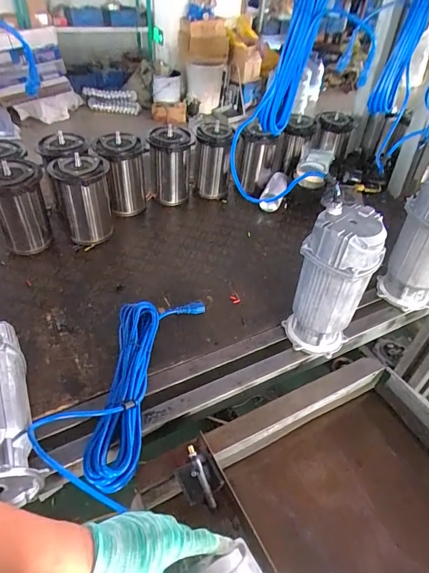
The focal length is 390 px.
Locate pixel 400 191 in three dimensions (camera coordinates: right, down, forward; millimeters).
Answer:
(648, -331, 1355)

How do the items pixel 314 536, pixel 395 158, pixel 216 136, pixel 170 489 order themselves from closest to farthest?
pixel 170 489 → pixel 314 536 → pixel 216 136 → pixel 395 158

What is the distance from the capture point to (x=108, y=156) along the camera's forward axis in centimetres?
103.9

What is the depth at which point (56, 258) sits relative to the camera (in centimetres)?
102.2

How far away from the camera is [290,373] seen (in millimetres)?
814

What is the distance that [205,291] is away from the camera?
953mm

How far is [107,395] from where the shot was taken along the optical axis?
2.341 feet

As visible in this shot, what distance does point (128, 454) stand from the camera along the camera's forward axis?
2.029 feet

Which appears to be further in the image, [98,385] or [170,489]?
[98,385]

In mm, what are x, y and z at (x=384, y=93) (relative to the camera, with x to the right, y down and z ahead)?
(447, -508, 1024)

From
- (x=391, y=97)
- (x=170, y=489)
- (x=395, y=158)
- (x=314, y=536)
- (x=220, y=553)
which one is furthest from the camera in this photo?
(x=395, y=158)

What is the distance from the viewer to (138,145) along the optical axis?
1.069 meters

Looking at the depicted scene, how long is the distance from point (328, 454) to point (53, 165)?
3.134ft

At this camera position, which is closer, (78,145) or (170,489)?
(170,489)

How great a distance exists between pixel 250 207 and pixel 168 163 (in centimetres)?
27.6

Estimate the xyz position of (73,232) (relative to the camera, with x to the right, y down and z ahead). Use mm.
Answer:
(-379, -146, 1048)

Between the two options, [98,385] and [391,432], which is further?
[391,432]

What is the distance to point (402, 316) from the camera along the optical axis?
3.159 feet

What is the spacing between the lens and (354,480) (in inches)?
31.82

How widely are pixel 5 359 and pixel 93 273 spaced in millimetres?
361

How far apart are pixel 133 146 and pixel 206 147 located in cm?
22.6

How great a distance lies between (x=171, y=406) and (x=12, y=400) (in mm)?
262

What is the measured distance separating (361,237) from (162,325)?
44.9 centimetres
